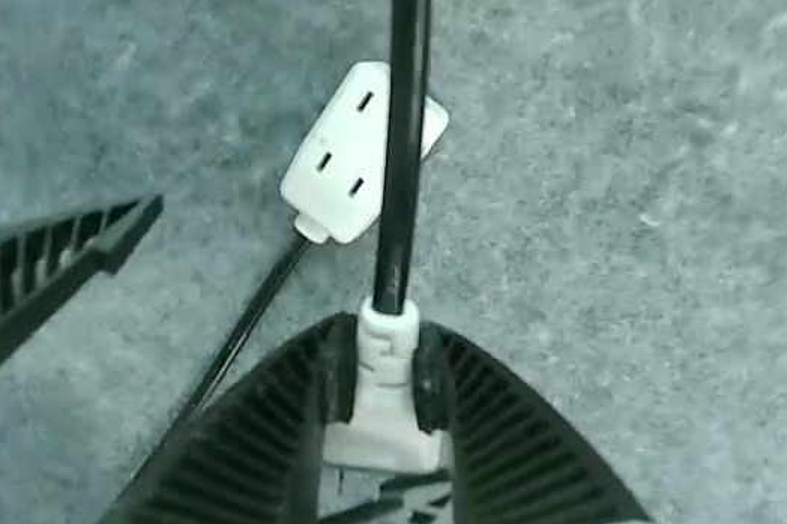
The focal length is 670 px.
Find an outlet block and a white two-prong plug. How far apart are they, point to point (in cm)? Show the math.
Outlet block: at (347, 153), depth ~ 19.4 cm
White two-prong plug: at (374, 403), depth ~ 12.6 cm
Offset across the image ~ 5.5 cm
Depth offset = 19.4 - 12.6 = 6.8 cm
Straight-line distance = sqrt(offset across the image**2 + depth offset**2) = sqrt(5.5**2 + 6.8**2) = 8.7 cm
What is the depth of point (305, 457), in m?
0.096
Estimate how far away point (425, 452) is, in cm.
12.9
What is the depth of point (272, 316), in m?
0.223
